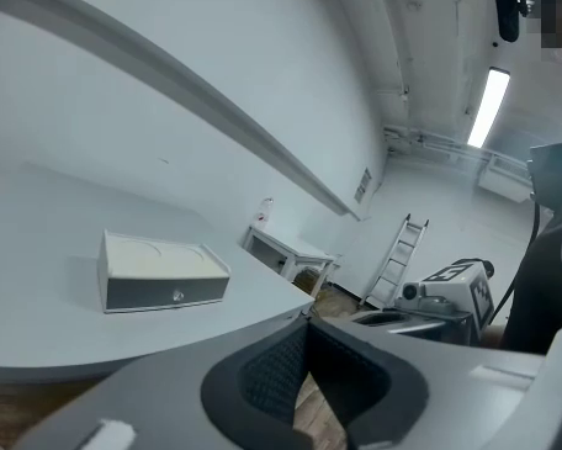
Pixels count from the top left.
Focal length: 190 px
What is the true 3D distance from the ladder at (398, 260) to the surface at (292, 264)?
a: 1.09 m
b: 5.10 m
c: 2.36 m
c: 2.36 m

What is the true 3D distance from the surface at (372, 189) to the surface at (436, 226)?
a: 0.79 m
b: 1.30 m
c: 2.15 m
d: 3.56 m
b: 1.30 m

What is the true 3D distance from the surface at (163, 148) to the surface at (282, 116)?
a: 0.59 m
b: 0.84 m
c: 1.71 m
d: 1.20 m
b: 0.84 m

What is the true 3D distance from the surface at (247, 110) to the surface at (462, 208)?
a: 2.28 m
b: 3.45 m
b: 3.45 m

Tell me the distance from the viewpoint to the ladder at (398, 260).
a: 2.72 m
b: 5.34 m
a: 2.72 m

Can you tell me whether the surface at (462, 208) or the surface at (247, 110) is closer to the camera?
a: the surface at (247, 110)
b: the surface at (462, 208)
a: the surface at (247, 110)

